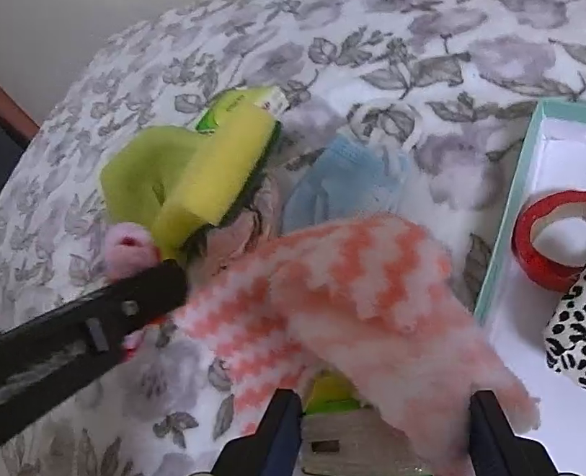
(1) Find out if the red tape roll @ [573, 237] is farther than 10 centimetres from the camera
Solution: yes
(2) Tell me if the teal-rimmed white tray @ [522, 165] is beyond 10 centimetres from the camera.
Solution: yes
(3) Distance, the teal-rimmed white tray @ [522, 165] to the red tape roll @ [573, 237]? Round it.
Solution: ~5 centimetres
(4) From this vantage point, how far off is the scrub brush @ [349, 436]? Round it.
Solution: ~11 centimetres
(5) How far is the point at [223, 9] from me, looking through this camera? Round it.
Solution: ~54 centimetres
